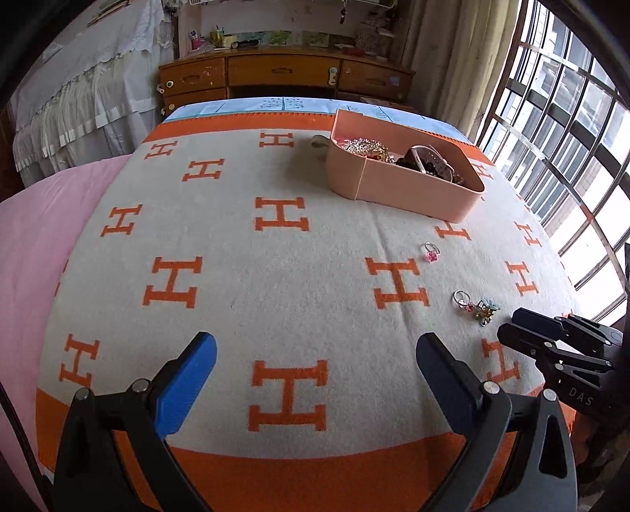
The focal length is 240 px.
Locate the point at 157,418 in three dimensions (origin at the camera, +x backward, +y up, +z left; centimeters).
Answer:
(-5.3, -4.8, 4.9)

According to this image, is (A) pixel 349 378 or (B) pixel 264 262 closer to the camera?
(A) pixel 349 378

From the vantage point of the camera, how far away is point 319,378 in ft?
0.44

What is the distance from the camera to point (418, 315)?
16.4cm

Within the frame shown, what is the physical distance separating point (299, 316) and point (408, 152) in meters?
0.22

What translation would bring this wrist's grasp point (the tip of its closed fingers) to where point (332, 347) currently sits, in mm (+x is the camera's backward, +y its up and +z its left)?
(-17, -16, -12)

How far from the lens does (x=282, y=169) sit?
249mm

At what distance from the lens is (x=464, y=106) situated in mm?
541

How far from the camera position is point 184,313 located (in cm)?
14.8

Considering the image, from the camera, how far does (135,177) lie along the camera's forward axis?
0.762 feet

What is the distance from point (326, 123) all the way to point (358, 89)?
0.79 meters

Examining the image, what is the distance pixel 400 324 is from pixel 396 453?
3.53 inches

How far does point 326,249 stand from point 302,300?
0.161ft

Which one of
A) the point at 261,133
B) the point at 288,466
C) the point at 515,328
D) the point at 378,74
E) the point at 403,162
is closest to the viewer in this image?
the point at 288,466

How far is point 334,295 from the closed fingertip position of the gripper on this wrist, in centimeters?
4.3

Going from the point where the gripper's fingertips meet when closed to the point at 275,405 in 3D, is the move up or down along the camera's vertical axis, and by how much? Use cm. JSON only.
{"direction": "down", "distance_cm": 4.6}

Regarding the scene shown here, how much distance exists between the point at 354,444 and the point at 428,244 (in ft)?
0.58

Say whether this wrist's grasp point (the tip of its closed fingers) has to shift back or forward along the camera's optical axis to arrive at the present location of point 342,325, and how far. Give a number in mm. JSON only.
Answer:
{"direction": "forward", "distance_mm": 25}

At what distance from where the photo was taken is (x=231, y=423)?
0.373 feet

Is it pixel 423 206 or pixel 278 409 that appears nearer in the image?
pixel 278 409

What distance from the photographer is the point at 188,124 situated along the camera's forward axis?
0.32 metres

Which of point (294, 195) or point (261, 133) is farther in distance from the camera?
point (261, 133)

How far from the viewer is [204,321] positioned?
5.81 inches

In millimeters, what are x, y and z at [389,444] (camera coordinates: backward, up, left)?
(-112, -107, -46)

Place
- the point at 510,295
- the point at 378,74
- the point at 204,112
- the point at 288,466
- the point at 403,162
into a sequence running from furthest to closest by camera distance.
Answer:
the point at 378,74 → the point at 204,112 → the point at 403,162 → the point at 510,295 → the point at 288,466

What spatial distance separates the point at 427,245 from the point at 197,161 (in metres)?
0.27

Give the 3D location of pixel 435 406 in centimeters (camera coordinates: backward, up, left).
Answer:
(-12.6, -9.3, -8.1)
